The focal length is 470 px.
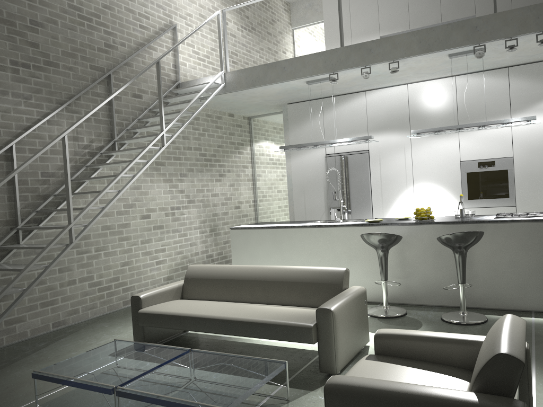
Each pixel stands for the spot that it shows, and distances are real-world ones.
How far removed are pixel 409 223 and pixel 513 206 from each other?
85.0 inches

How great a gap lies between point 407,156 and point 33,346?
5.67 metres

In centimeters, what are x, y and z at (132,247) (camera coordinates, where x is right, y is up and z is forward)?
(-194, -61, 656)

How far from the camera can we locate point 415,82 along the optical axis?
7.28 metres

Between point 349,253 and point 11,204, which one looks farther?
point 349,253

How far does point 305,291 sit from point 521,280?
243 centimetres

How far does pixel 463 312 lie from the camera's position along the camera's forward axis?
481cm

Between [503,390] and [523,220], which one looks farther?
[523,220]

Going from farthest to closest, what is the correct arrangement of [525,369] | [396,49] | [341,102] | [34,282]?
1. [341,102]
2. [396,49]
3. [34,282]
4. [525,369]

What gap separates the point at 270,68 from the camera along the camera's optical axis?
6.75 m

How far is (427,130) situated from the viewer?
598 centimetres

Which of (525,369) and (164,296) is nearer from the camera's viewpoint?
(525,369)

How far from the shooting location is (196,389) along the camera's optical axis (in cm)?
286

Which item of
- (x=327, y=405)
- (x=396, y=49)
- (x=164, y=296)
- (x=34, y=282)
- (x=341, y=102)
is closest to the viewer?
(x=327, y=405)

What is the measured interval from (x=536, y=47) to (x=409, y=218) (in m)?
2.59

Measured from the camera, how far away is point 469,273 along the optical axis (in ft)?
17.1

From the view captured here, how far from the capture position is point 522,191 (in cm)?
660

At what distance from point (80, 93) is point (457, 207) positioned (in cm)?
547

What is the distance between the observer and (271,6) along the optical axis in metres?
10.5

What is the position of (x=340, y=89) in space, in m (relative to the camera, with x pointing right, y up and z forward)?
(1.09, 1.81, 7.47)

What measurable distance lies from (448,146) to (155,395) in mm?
5768

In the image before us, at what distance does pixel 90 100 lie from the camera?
6063 millimetres

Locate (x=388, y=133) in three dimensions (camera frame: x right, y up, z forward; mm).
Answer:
(1866, 1116, 7471)
